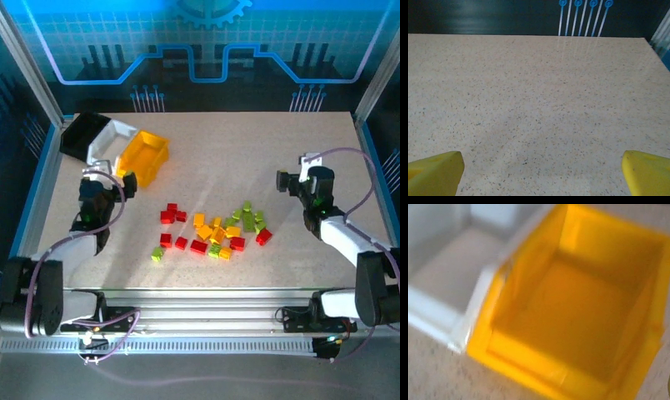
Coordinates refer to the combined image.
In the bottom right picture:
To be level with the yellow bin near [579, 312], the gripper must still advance 0.181 metres.
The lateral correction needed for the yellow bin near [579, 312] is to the right.
